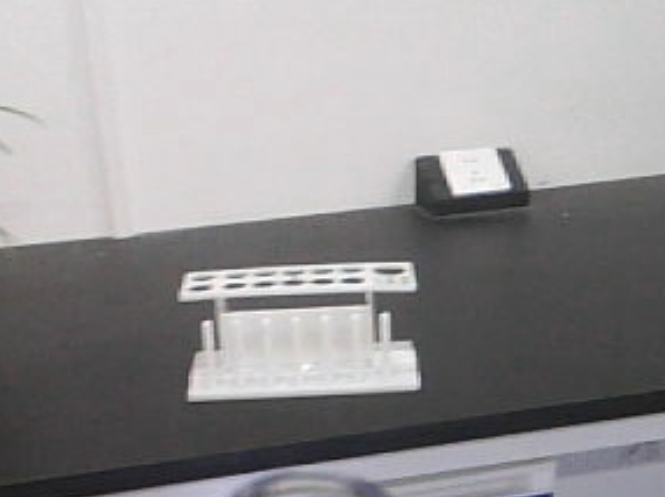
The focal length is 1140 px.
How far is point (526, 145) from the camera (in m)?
1.653
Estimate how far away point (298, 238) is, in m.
1.514
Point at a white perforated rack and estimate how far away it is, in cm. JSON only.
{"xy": [277, 351], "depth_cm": 106.4}
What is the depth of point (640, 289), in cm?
125.7
